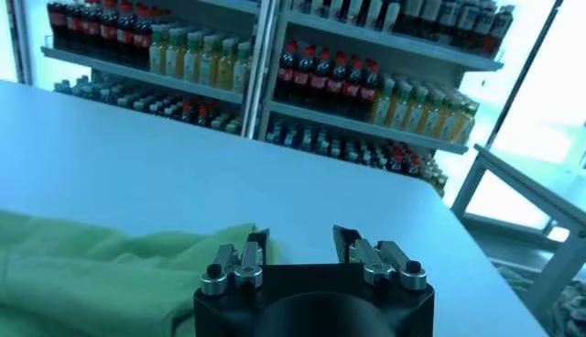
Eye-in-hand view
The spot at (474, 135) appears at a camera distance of 2.05 m.
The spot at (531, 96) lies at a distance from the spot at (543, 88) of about 0.10 m.
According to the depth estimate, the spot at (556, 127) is 2.09 m from the camera.
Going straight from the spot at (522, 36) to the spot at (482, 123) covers 0.62 m.
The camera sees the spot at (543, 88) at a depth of 2.04 m.
